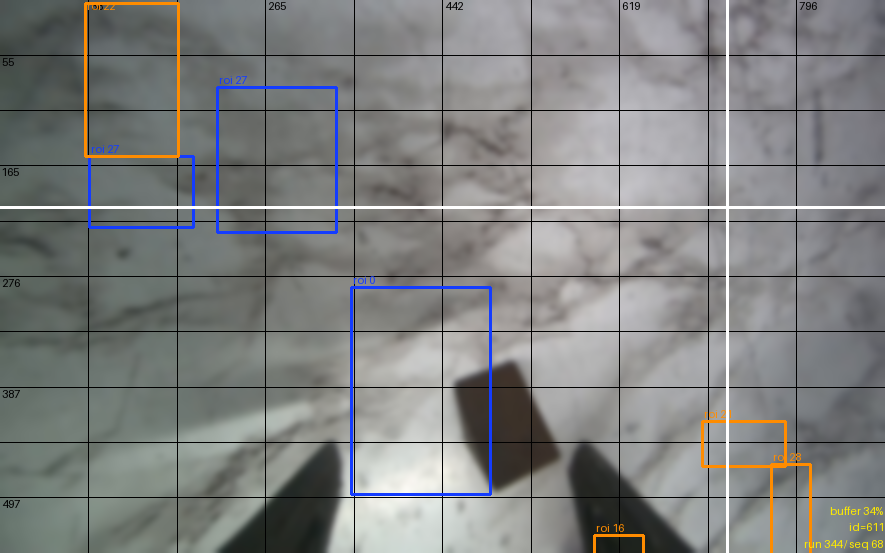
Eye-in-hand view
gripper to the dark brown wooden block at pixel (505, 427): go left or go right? right
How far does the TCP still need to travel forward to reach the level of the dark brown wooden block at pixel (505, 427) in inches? 0.8 in
